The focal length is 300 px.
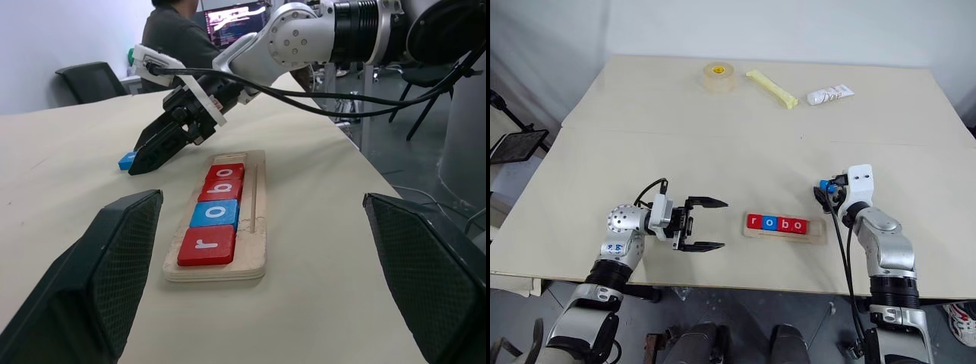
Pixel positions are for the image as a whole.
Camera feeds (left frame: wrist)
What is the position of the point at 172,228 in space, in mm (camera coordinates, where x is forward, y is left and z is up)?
(242, 57, -36)

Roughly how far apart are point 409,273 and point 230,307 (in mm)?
111

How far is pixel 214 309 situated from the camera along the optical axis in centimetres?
16.5

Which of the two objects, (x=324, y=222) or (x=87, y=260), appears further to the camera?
(x=324, y=222)

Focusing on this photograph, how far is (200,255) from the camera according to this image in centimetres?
18.7

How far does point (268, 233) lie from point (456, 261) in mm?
159

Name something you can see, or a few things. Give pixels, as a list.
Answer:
- person (176,40)
- screen (236,15)

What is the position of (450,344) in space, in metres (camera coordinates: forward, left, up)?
(0.062, -0.044, -0.034)

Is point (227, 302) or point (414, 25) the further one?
point (414, 25)

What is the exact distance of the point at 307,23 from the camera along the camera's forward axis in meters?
0.28

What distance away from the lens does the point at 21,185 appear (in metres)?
0.37

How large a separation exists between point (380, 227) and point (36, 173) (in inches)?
17.71

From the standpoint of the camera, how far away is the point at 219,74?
29.5 centimetres

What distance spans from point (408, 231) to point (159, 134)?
0.941ft

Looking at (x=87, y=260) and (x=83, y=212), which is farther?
(x=83, y=212)

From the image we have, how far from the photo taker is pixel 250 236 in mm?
204

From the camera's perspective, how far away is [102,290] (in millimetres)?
61

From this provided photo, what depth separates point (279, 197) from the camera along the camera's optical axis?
0.26 m
